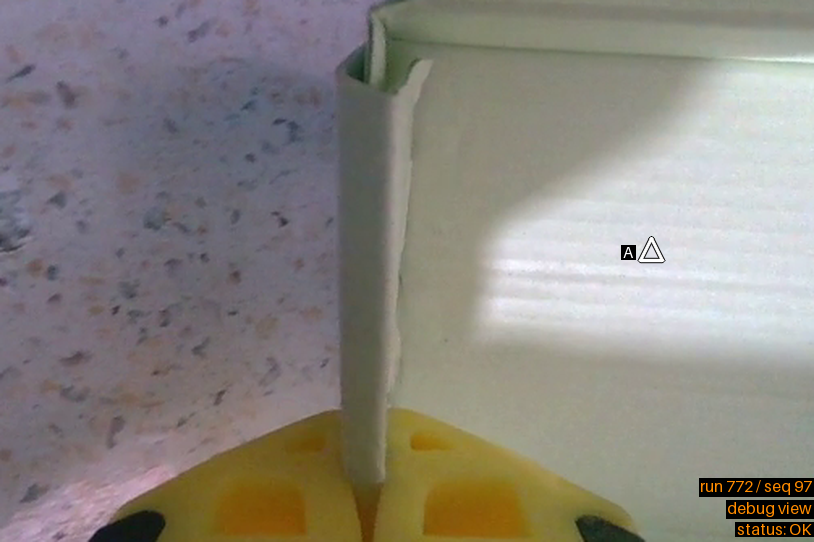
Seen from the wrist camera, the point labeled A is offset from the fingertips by 5.4cm to the right.
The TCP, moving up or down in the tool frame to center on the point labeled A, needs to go 1.2cm up.
